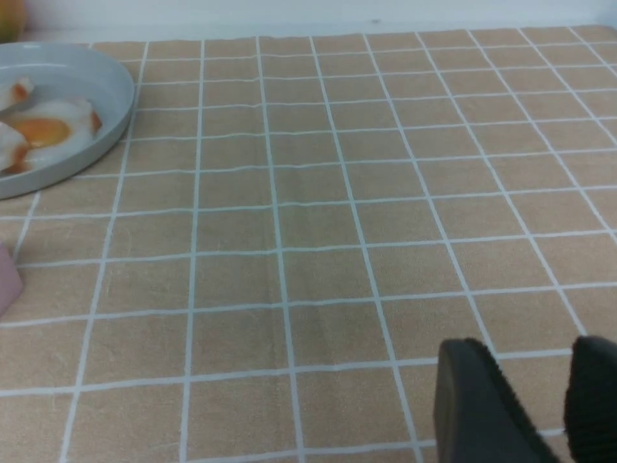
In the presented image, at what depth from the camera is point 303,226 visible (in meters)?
0.336

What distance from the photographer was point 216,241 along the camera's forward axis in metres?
0.325

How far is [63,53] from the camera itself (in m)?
0.456

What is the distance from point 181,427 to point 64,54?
337 millimetres

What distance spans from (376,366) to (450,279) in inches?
2.76

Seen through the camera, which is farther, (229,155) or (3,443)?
(229,155)

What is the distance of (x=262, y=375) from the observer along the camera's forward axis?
0.262 m

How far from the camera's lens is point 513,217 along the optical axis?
345 mm

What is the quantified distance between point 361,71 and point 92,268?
0.272m

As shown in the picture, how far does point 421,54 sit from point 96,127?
27.2 centimetres

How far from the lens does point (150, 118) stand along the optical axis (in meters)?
0.418

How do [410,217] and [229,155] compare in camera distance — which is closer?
[410,217]

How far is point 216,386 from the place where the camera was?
0.844 feet

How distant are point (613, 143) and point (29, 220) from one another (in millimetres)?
376

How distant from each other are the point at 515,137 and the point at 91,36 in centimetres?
36.7

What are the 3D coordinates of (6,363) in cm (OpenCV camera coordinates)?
(-13.8, 6.0, 26.4)

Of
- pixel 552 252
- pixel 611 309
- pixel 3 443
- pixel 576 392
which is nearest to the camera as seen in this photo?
pixel 576 392

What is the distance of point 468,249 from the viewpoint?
0.325 metres

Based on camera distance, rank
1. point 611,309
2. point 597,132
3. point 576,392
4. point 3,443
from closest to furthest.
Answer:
point 576,392
point 3,443
point 611,309
point 597,132

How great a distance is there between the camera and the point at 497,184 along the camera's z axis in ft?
1.206

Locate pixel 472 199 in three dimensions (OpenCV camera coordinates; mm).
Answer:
(99, -20, 356)

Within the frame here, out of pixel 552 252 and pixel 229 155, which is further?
pixel 229 155

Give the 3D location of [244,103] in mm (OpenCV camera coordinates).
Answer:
(-48, -96, 437)
